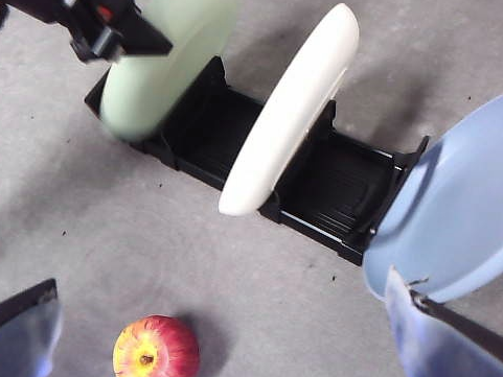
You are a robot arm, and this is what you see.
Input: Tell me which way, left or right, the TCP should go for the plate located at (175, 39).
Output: left
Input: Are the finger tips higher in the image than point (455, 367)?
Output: yes
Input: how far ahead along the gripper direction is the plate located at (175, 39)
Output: 0.315 m
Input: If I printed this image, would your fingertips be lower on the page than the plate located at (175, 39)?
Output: yes
